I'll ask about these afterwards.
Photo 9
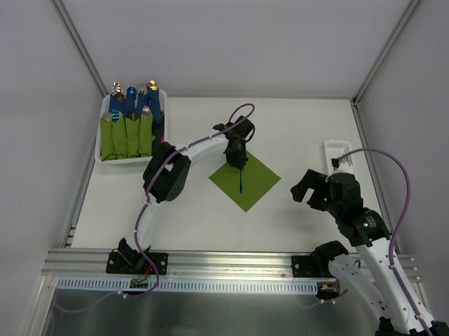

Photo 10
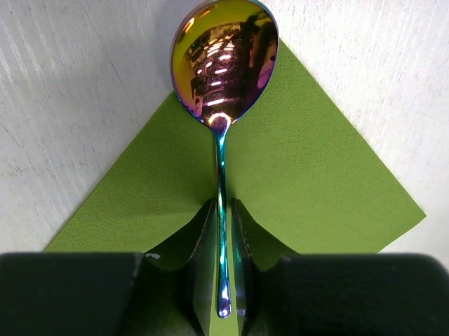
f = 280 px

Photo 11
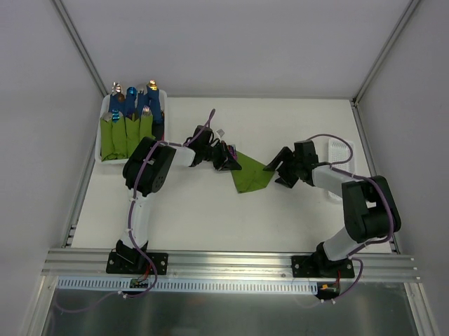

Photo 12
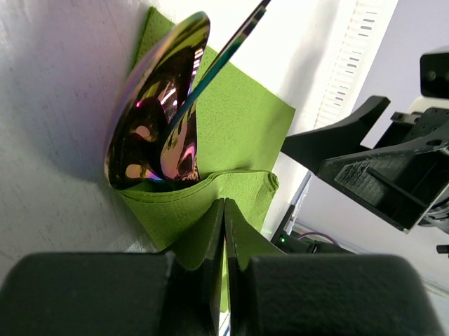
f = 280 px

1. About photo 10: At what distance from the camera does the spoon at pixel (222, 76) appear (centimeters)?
10.1
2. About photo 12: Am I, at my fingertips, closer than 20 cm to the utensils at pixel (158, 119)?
yes
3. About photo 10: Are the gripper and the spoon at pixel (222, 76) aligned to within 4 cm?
no
